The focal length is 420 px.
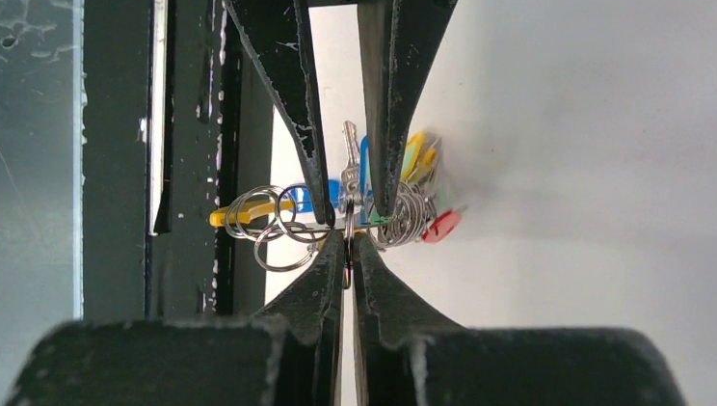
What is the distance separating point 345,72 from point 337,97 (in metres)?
0.02

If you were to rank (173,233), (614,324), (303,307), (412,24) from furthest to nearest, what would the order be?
1. (173,233)
2. (614,324)
3. (412,24)
4. (303,307)

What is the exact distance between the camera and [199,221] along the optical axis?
1.071 ft

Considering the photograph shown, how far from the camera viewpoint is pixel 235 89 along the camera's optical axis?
1.049 ft

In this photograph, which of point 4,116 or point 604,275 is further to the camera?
point 4,116

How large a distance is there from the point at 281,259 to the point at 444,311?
0.424 ft

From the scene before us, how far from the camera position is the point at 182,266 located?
0.33 metres

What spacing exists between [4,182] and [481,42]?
403 mm

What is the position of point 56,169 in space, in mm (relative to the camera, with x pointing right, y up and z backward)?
(-251, 28, -337)

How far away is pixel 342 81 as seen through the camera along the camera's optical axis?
299 mm

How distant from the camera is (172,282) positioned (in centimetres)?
33.5

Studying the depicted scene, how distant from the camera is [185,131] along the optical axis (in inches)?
12.60

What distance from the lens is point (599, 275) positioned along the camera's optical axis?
290 mm

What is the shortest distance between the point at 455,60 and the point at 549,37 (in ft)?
0.21

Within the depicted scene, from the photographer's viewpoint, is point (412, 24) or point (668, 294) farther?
point (668, 294)

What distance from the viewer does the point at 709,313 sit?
283mm

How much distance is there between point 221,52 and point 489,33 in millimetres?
196

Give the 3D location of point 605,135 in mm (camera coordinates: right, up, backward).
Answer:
(167, 46, -278)

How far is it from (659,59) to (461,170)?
0.14 m

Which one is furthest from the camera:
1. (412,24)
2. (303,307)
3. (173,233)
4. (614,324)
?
(173,233)

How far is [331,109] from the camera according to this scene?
0.30 metres

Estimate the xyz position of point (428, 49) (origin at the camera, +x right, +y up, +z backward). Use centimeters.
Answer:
(1.8, 4.0, -10.8)

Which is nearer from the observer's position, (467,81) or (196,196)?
(467,81)
